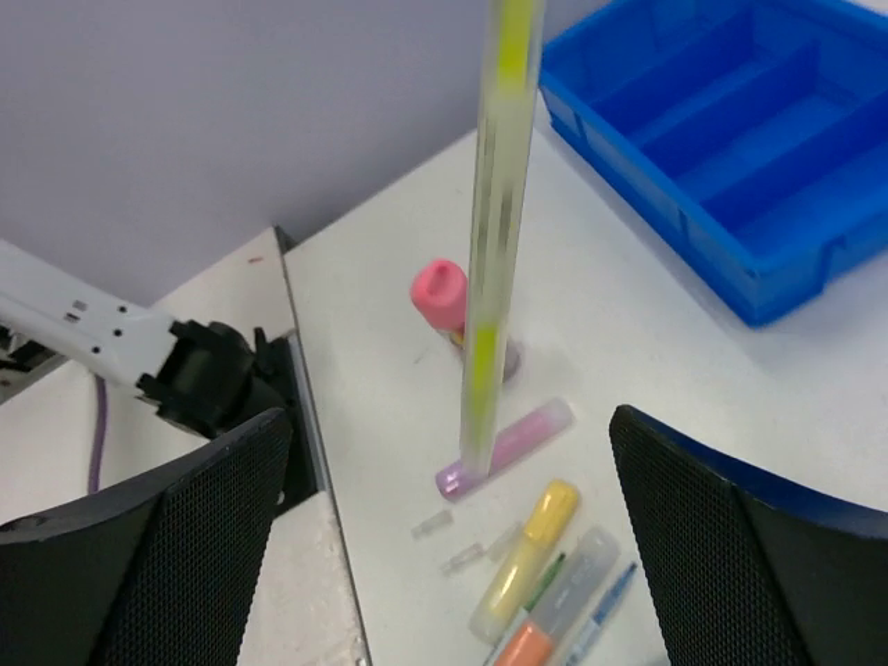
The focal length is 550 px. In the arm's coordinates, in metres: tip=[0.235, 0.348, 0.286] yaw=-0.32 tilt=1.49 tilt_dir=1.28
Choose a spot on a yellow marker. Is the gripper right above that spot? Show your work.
Yellow marker: at (509, 588)
Spot straight below the gripper: (622, 584)
Offset right in the picture ~ -0.073 m
Offset up in the picture ~ 0.002 m
Picture right, in the arm's axes = (cos(yaw), sin(yaw)) = (cos(-0.32), sin(-0.32)) = (0.949, -0.315)
Picture up, in the arm's axes = (-sin(yaw), cos(yaw)) = (0.315, 0.949)
Move = offset right * picture right + offset up * picture up = -0.073 * (0.949, -0.315) + 0.002 * (0.315, 0.949) = (-0.069, 0.025) m
Goal = tip + move = (0.235, 0.348) + (-0.069, 0.025) = (0.166, 0.373) m
Distance to move = sqrt((-0.069)**2 + 0.025**2) = 0.073 m
Lined up (within 0.02 m)? 0.073 >= 0.02, so no
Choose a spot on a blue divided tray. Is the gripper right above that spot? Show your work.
Blue divided tray: at (731, 117)
Spot straight below the gripper: (622, 584)
Offset right in the picture ~ 0.162 m
Offset up in the picture ~ 0.348 m
Picture right, in the arm's axes = (cos(yaw), sin(yaw)) = (cos(-0.32), sin(-0.32)) = (0.949, -0.315)
Picture up, in the arm's axes = (-sin(yaw), cos(yaw)) = (0.315, 0.949)
Move = offset right * picture right + offset up * picture up = 0.162 * (0.949, -0.315) + 0.348 * (0.315, 0.949) = (0.263, 0.279) m
Goal = tip + move = (0.235, 0.348) + (0.263, 0.279) = (0.498, 0.627) m
Distance to move = sqrt(0.263**2 + 0.279**2) = 0.383 m
Lined up (within 0.02 m)? 0.383 >= 0.02, so no
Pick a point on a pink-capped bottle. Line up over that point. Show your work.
Pink-capped bottle: at (439, 290)
Spot straight below the gripper: (622, 584)
Offset right in the picture ~ -0.071 m
Offset up in the picture ~ 0.171 m
Picture right, in the arm's axes = (cos(yaw), sin(yaw)) = (cos(-0.32), sin(-0.32)) = (0.949, -0.315)
Picture up, in the arm's axes = (-sin(yaw), cos(yaw)) = (0.315, 0.949)
Move = offset right * picture right + offset up * picture up = -0.071 * (0.949, -0.315) + 0.171 * (0.315, 0.949) = (-0.014, 0.185) m
Goal = tip + move = (0.235, 0.348) + (-0.014, 0.185) = (0.221, 0.533) m
Distance to move = sqrt((-0.014)**2 + 0.185**2) = 0.186 m
Lined up before the move (within 0.02 m)? 0.186 >= 0.02, so no
